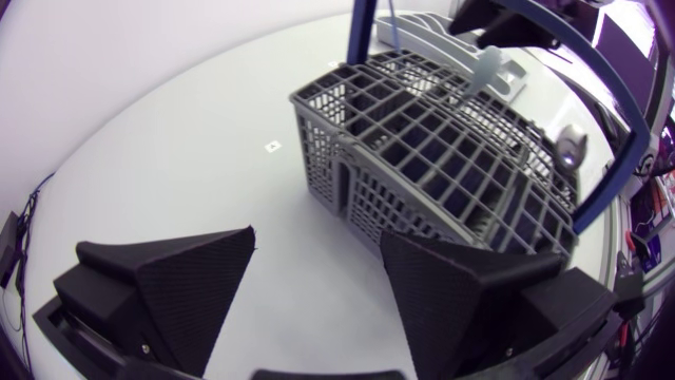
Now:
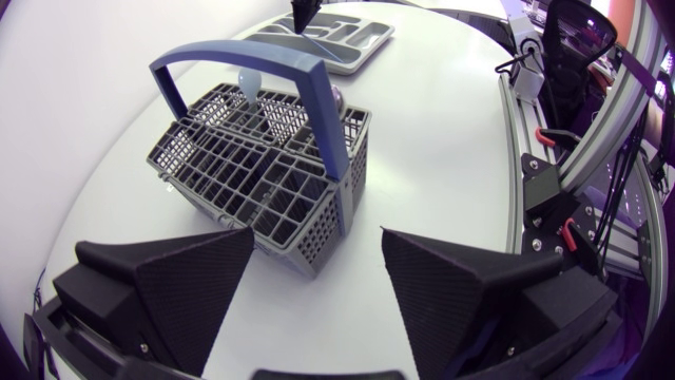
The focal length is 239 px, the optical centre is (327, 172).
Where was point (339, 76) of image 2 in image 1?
hidden
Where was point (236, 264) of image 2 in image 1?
on the gripper
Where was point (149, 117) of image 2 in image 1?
[248, 53]
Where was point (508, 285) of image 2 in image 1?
on the gripper
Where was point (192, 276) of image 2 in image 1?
on the gripper
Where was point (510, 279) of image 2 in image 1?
on the gripper
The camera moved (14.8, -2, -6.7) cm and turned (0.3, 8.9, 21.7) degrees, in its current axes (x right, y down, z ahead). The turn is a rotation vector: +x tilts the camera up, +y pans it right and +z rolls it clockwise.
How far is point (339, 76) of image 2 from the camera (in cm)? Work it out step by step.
In image 1: hidden, so can't triangulate
Estimated depth ≈ 47.1 cm
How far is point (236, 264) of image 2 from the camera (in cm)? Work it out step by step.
In image 1: it moves with the camera, so can't triangulate
Estimated depth ≈ 8.6 cm
